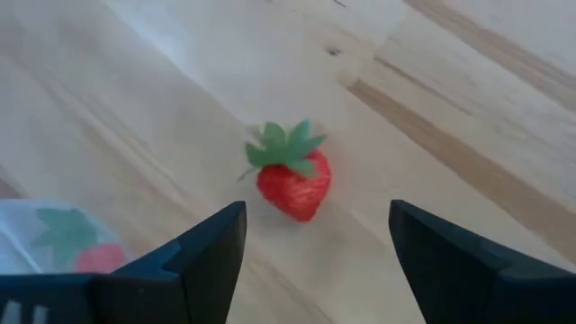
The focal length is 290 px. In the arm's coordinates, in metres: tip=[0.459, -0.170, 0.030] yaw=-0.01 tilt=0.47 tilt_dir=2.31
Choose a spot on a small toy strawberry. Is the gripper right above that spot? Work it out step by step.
Small toy strawberry: at (294, 175)
Going straight down, the gripper lands at: (336, 199)
Gap right in the image ≈ -0.016 m
Gap up in the image ≈ 0.012 m
Image right, in the arm's axes = (cos(yaw), sin(yaw)) = (cos(-0.01), sin(-0.01)) = (1.000, -0.010)
Image up, in the arm's axes = (-sin(yaw), cos(yaw)) = (0.010, 1.000)
Move = gap right · image right + gap up · image up = -0.016 · (1.000, -0.010) + 0.012 · (0.010, 1.000) = (-0.016, 0.012) m
New position = tip + move = (0.459, -0.170) + (-0.016, 0.012) = (0.443, -0.158) m
Length of the move = √((-0.016)² + 0.012²) = 0.02000 m
Lined up (within 0.02 m)? 0.02000 ≥ 0.02, so no
